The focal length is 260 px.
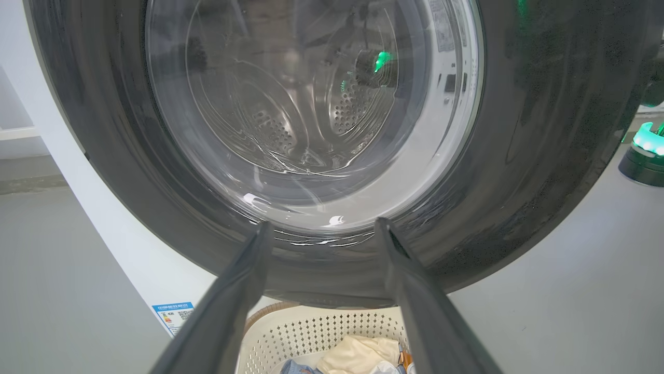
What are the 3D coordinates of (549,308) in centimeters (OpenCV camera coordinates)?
(46.9, 26.9, 52.9)

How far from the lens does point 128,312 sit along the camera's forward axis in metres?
0.541

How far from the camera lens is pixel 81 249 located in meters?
0.706

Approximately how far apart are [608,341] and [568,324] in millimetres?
70

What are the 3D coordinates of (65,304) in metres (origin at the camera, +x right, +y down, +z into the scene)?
(-0.622, 0.281, 0.554)

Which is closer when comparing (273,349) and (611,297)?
(273,349)

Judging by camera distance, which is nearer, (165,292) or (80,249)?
(165,292)

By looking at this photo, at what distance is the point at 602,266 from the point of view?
0.616m

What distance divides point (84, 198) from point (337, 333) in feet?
1.403

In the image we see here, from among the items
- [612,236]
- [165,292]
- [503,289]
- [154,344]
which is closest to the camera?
[165,292]

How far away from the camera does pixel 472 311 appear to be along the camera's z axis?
0.531 metres

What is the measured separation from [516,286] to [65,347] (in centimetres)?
97.5

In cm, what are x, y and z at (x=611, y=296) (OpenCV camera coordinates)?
(63.4, 25.7, 53.9)

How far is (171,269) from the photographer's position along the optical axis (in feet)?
1.224

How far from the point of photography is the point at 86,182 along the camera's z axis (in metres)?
0.287

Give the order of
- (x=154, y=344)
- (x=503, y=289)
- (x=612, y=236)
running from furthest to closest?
(x=612, y=236) > (x=503, y=289) > (x=154, y=344)

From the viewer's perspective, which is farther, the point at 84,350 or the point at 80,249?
the point at 80,249

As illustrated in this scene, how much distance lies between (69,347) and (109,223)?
1.294ft

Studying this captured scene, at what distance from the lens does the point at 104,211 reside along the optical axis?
0.310 meters

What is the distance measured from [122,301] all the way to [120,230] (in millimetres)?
376

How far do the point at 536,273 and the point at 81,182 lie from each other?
0.886m

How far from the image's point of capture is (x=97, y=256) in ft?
2.238

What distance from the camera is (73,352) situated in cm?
46.5
